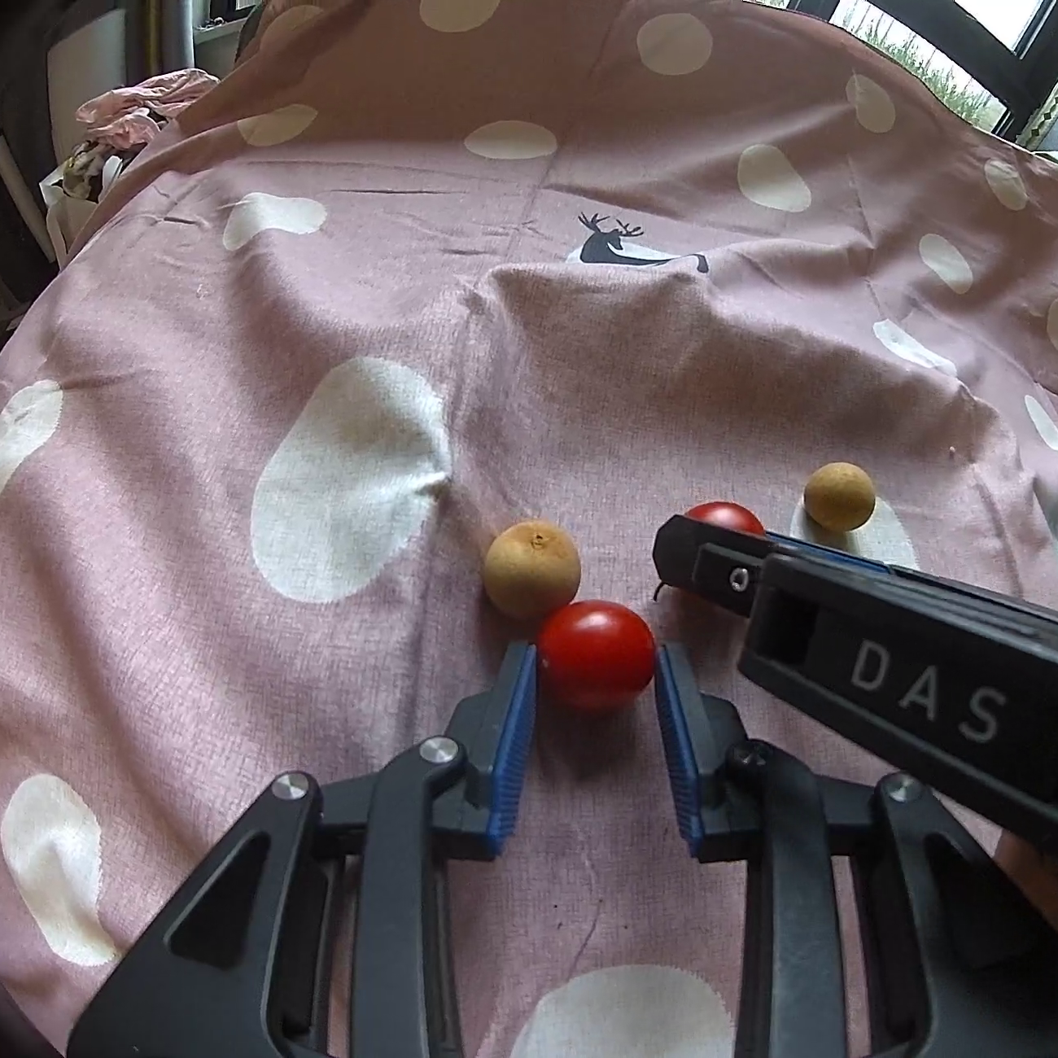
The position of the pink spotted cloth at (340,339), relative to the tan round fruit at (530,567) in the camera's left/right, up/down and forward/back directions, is 6.1 cm to the left, 6.7 cm up and 0.7 cm forward.
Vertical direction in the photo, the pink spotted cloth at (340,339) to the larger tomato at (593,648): down.
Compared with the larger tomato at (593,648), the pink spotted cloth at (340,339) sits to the left in the photo.
